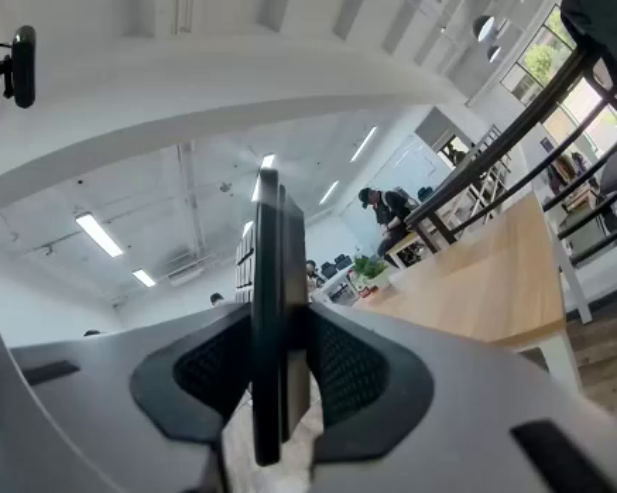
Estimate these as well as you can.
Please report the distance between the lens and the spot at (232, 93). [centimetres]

Its depth is about 108.8 centimetres.

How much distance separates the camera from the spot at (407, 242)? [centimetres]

The camera is 241.1 centimetres from the spot at (407, 242).

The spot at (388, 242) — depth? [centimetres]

The depth is 276.7 centimetres.

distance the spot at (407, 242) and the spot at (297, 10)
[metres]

Around 3.312 metres, point to point.

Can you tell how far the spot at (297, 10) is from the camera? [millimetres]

Close to 1746 millimetres.

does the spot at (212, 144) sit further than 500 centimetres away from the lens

no

